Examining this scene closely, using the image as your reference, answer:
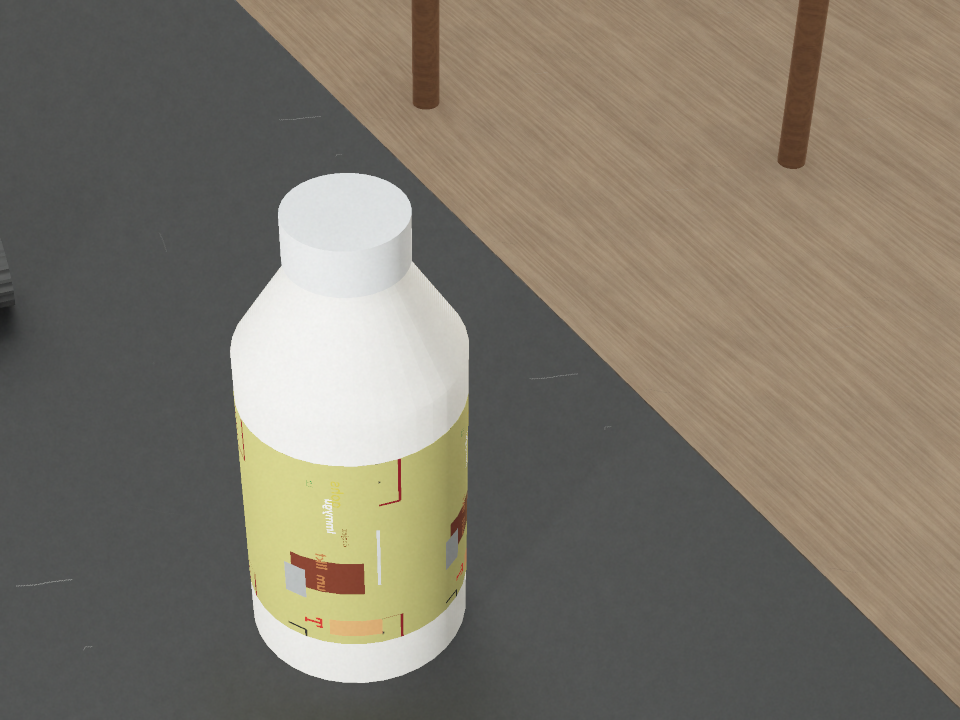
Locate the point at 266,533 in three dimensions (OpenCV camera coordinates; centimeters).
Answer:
(-5.2, 4.3, 47.5)

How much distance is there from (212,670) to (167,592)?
31 millimetres

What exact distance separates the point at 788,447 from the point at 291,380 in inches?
47.83

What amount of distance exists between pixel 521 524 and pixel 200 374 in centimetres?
11.5

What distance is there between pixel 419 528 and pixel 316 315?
0.210 feet

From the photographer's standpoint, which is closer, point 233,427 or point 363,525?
point 363,525

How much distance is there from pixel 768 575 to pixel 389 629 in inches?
4.33

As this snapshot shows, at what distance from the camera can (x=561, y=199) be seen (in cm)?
188.0

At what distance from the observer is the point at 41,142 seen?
2.239ft

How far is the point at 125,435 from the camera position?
568 mm

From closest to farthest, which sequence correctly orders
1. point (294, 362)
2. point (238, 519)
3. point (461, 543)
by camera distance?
1. point (294, 362)
2. point (461, 543)
3. point (238, 519)

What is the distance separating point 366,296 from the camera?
1.430ft

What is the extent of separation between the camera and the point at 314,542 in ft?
1.529

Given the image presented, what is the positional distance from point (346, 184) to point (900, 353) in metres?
1.330

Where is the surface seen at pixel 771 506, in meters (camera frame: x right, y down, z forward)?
(0.235, 0.118, 1.563)

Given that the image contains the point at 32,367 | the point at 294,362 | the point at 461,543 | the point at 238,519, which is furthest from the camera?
the point at 32,367

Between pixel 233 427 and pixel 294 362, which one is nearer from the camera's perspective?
pixel 294 362

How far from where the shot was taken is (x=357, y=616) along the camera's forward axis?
0.481m

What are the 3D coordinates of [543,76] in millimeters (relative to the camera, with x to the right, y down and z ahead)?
(67, -300, 2049)

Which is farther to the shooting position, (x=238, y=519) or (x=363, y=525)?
(x=238, y=519)

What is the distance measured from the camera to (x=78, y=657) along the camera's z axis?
50.3cm

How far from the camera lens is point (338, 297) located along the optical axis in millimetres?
433

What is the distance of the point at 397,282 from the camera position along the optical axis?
17.35 inches
